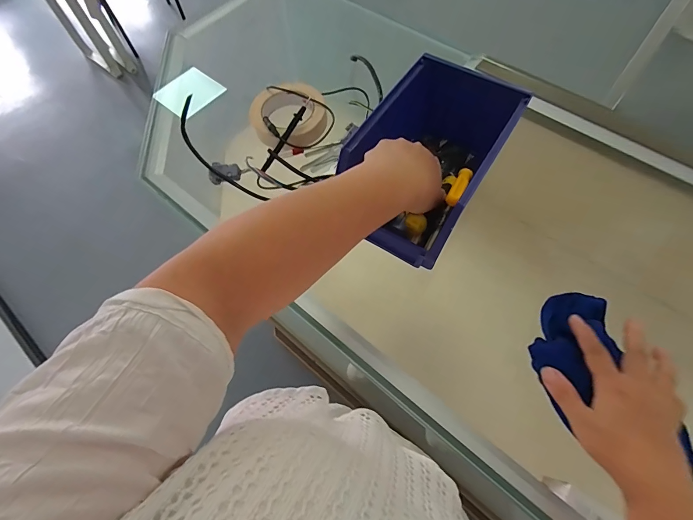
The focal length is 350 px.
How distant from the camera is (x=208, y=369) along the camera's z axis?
20.8cm

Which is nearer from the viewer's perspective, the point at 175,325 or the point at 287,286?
the point at 175,325

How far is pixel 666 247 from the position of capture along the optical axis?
2.109ft

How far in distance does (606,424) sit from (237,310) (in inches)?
12.58

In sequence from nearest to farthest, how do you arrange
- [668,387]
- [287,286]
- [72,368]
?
[72,368]
[287,286]
[668,387]

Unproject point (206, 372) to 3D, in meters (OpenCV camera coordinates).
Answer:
(-0.083, 0.067, 0.207)

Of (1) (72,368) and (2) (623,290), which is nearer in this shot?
(1) (72,368)

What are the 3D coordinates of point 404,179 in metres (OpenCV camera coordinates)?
(0.049, -0.068, 0.295)

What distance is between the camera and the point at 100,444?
0.521 ft

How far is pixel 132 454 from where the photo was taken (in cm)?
16.7

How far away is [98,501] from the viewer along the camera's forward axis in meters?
0.153

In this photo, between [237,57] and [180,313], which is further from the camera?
[237,57]

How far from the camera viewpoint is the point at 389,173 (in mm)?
292

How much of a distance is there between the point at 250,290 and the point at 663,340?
81.4 centimetres

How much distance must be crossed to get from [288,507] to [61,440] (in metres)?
0.114

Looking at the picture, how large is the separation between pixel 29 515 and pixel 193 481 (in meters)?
0.073

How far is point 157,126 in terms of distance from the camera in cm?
55.5

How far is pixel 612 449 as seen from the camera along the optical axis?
0.289 metres

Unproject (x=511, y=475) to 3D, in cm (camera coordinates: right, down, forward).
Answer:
(18.0, 23.4, 38.1)

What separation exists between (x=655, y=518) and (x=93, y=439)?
0.373 meters

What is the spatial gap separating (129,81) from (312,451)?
2.358m

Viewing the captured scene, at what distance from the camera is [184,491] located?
0.184 meters

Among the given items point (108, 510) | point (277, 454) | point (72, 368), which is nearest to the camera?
point (108, 510)
